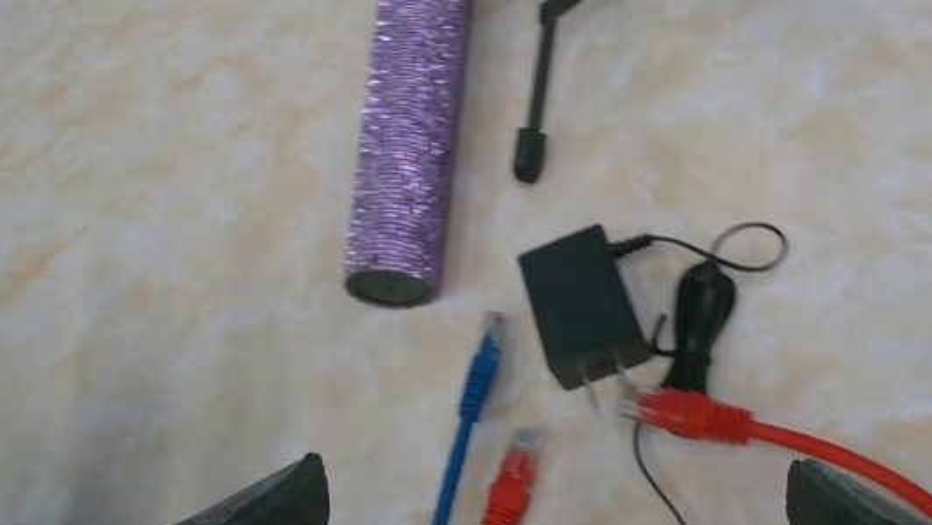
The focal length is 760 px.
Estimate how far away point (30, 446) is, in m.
0.34
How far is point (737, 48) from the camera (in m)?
0.33
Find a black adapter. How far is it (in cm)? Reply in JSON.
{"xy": [594, 340], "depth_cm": 26.3}
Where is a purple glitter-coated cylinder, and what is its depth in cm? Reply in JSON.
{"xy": [418, 57], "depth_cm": 32.4}
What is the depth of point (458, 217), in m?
0.33
